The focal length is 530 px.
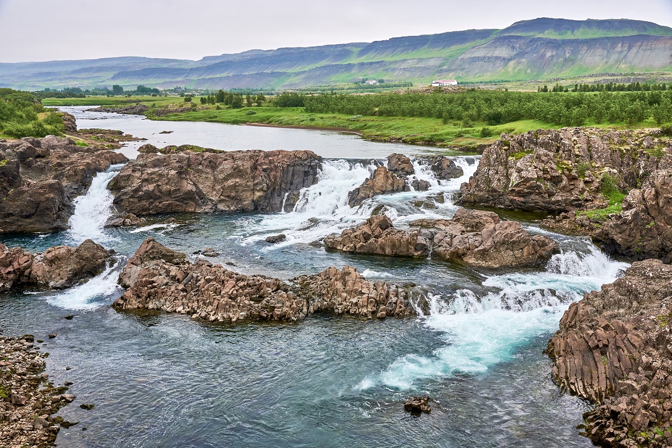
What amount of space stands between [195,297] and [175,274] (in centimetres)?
384

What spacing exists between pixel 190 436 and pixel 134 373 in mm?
7317

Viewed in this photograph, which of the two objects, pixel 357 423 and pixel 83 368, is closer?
pixel 357 423

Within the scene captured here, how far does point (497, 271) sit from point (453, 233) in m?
6.81

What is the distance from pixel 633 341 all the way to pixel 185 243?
41551 millimetres

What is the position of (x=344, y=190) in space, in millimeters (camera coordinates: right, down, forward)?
(1081, -4472, 70312)

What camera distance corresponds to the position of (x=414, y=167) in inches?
3123

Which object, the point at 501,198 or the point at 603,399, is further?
the point at 501,198

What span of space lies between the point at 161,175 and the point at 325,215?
22015 mm

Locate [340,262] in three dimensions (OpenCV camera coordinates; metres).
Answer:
(0.39, 3.57, 48.81)

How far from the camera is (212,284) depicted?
40469 mm

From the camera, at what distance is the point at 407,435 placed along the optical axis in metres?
25.9

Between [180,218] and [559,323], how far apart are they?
1819 inches

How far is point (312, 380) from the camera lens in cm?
3070

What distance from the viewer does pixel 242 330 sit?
36.9 m

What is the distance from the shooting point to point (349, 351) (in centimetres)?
3378

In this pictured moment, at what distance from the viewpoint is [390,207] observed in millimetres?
61781

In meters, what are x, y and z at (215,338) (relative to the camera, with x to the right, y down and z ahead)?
(-8.20, 7.76, 35.91)

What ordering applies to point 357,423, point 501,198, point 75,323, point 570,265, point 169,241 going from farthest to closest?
point 501,198 > point 169,241 > point 570,265 > point 75,323 > point 357,423

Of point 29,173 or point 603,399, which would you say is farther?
point 29,173

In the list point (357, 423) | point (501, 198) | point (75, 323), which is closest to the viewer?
point (357, 423)

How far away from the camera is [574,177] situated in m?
63.3

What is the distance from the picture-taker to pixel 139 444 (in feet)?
83.3
